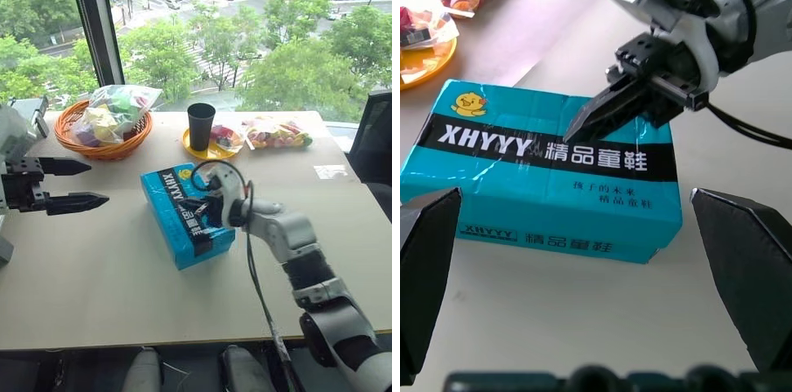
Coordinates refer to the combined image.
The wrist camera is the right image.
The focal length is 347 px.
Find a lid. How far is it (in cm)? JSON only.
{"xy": [531, 191], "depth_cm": 27.3}
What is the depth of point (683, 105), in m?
0.23
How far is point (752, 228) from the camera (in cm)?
7.5
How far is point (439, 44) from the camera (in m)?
0.51
